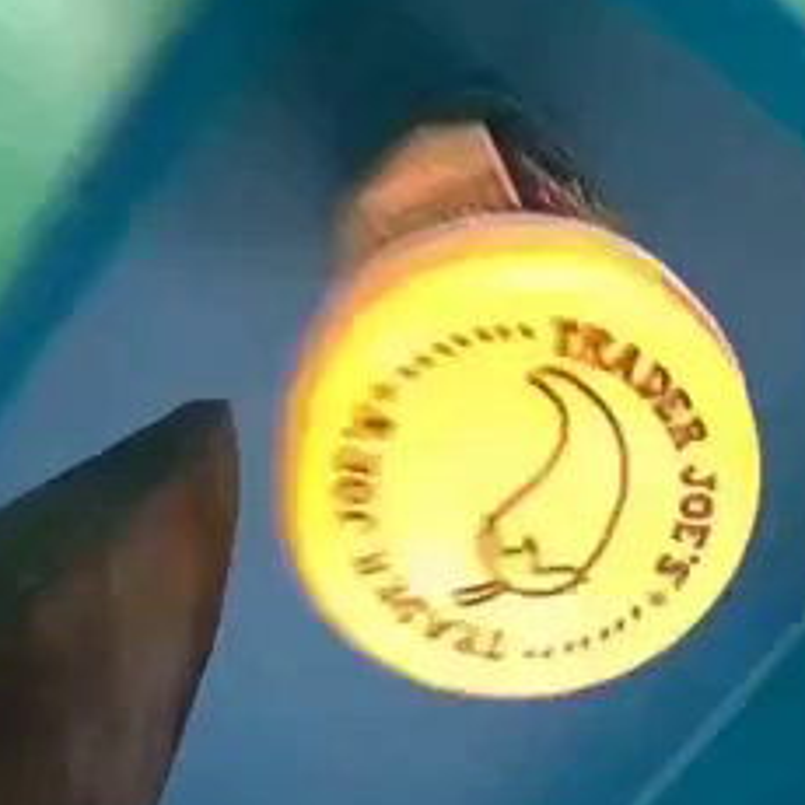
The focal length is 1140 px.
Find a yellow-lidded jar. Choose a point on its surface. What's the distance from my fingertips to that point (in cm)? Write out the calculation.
Where the fingertips would meet: pixel (628, 462), depth ≈ 10.9 cm
Yellow-lidded jar: pixel (523, 456), depth ≈ 11.5 cm
Forward = object depth - fingertip depth = 11.5 - 10.9 = 0.6 cm
Right of the fingertips ≈ -1.0 cm
Down from the fingertips ≈ 0.1 cm
Distance = √(forward² + right² + down²) = √(0.6² + (-1.0)² + 0.1²) = 1.2 cm
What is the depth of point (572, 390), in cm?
11.4
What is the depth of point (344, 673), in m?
0.251
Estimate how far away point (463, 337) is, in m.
0.111
